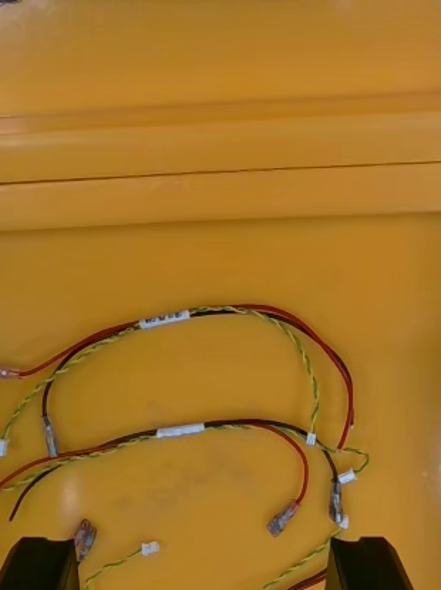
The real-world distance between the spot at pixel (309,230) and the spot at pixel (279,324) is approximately 0.045 meters.
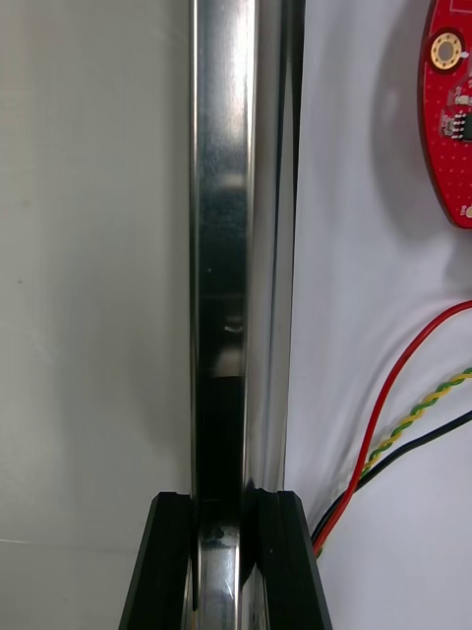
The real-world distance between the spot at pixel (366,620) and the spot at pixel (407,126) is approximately 0.151 meters.
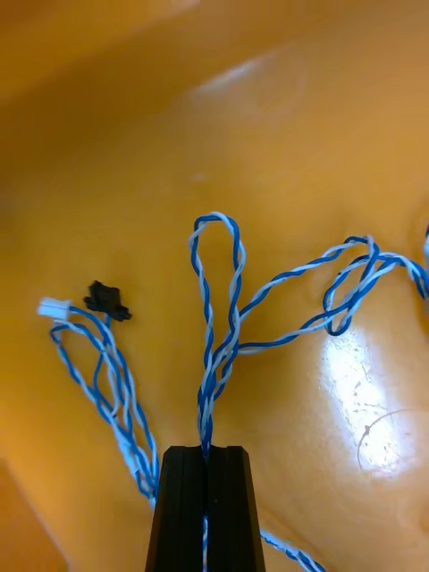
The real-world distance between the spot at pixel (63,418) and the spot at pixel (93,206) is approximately 0.072 meters.
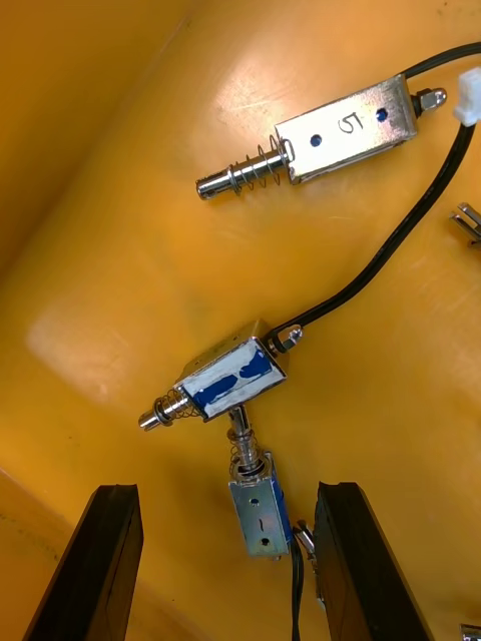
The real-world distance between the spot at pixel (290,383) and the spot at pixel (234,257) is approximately 0.043 meters.
